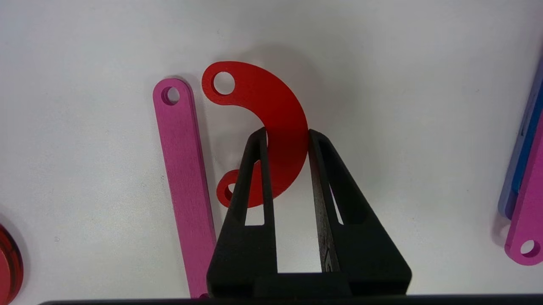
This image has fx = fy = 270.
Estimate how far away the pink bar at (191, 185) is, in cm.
14.6
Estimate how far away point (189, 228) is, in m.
0.146
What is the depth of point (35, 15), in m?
0.136
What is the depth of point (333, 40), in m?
0.133
